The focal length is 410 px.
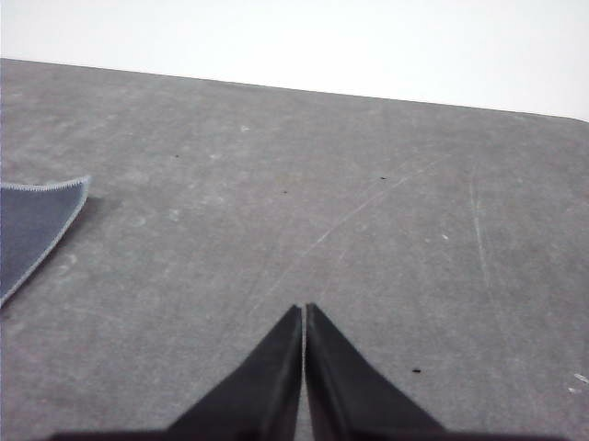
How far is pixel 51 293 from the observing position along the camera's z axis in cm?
27.4

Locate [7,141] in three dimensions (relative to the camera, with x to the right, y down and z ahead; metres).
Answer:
(-0.315, -0.083, 0.446)

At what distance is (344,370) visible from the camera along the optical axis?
0.279 ft

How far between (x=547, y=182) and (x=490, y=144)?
0.104m

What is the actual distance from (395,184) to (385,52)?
0.309m

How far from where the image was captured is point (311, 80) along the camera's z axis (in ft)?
2.238

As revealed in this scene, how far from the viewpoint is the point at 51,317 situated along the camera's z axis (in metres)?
0.257

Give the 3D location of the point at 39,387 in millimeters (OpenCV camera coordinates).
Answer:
(-138, 88, 218)

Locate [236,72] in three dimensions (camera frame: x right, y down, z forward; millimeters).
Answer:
(-109, -241, 683)

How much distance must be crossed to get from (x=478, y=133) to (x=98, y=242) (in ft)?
1.664

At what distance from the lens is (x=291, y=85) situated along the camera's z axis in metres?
0.689

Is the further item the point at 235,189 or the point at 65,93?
the point at 65,93

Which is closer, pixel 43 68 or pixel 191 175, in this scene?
pixel 191 175

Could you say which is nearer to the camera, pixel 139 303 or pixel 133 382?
pixel 133 382

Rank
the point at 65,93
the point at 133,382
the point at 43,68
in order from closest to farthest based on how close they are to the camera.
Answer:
1. the point at 133,382
2. the point at 65,93
3. the point at 43,68

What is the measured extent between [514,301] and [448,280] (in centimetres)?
4.8

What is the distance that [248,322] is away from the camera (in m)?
0.268

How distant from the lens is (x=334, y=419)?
0.072 meters

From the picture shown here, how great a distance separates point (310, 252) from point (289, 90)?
41.9 centimetres

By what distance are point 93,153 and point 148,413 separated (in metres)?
0.317

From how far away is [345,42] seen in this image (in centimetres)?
65.0

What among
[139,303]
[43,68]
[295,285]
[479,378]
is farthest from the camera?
[43,68]

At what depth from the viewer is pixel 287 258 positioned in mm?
325
